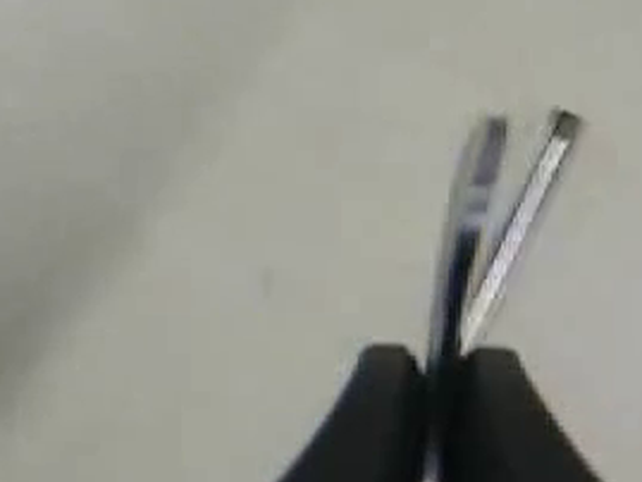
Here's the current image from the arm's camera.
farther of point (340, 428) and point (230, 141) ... point (230, 141)
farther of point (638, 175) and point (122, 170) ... point (122, 170)
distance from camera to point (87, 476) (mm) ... 443
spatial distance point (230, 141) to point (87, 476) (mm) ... 131
